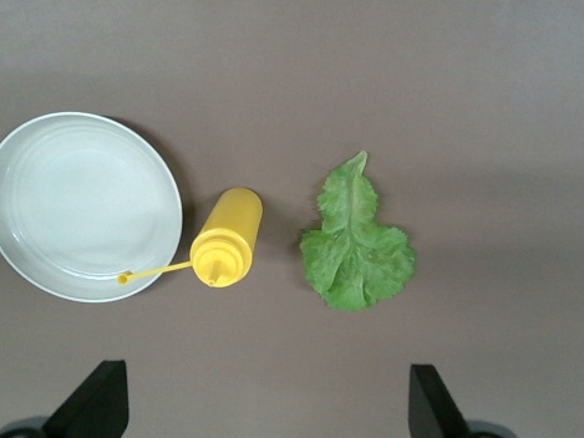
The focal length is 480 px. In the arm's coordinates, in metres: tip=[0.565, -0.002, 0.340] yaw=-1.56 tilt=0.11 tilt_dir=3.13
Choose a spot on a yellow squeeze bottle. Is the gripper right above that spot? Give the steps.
Yellow squeeze bottle: at (227, 237)
Going straight down, the gripper lands at: (291, 182)
Error right in the picture ≈ -0.047 m
Error up in the picture ≈ -0.016 m
Picture right, in the arm's axes = (cos(yaw), sin(yaw)) = (cos(-1.56), sin(-1.56)) = (0.011, -1.000)
Picture up, in the arm's axes = (-sin(yaw), cos(yaw)) = (1.000, 0.011)
Move = error right × picture right + error up × picture up = -0.047 × (0.011, -1.000) + (-0.016) × (1.000, 0.011) = (-0.017, 0.047) m
Goal = tip + move = (0.565, -0.002) + (-0.017, 0.047) = (0.548, 0.045) m
Distance to move = √((-0.017)² + 0.047²) = 0.050 m
Lined up (within 0.02 m)? 0.050 ≥ 0.02, so no
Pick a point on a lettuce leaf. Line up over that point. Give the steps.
Lettuce leaf: at (356, 246)
Going straight down, the gripper lands at: (291, 182)
Error right in the picture ≈ 0.067 m
Error up in the picture ≈ -0.067 m
Picture right, in the arm's axes = (cos(yaw), sin(yaw)) = (cos(-1.56), sin(-1.56)) = (0.011, -1.000)
Picture up, in the arm's axes = (-sin(yaw), cos(yaw)) = (1.000, 0.011)
Move = error right × picture right + error up × picture up = 0.067 × (0.011, -1.000) + (-0.067) × (1.000, 0.011) = (-0.066, -0.068) m
Goal = tip + move = (0.565, -0.002) + (-0.066, -0.068) = (0.499, -0.070) m
Distance to move = √((-0.066)² + (-0.068)²) = 0.095 m
Lined up already (within 0.02 m)? 0.095 ≥ 0.02, so no
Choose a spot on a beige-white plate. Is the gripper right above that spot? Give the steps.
Beige-white plate: at (81, 207)
Going straight down, the gripper lands at: (291, 182)
Error right in the picture ≈ -0.219 m
Error up in the picture ≈ -0.023 m
Picture right, in the arm's axes = (cos(yaw), sin(yaw)) = (cos(-1.56), sin(-1.56)) = (0.011, -1.000)
Picture up, in the arm's axes = (-sin(yaw), cos(yaw)) = (1.000, 0.011)
Move = error right × picture right + error up × picture up = -0.219 × (0.011, -1.000) + (-0.023) × (1.000, 0.011) = (-0.025, 0.219) m
Goal = tip + move = (0.565, -0.002) + (-0.025, 0.219) = (0.540, 0.217) m
Distance to move = √((-0.025)² + 0.219²) = 0.220 m
Lined up (within 0.02 m)? 0.220 ≥ 0.02, so no
